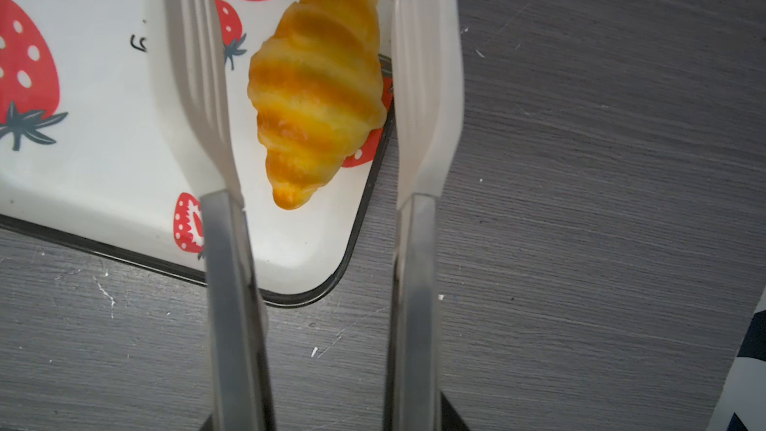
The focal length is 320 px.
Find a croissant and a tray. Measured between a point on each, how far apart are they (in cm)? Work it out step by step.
Croissant: at (319, 76), depth ≈ 16.7 cm
Tray: at (84, 192), depth ≈ 21.4 cm
Offset in the image plane ≈ 16.7 cm
Depth offset = 21.4 − 16.7 = 4.7 cm
Straight-line distance = √(offset in the image plane² + depth offset²) = √(16.7² + 4.7²) = 17.3 cm
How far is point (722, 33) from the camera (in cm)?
22.5
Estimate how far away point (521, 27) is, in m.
0.217
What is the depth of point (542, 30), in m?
0.218
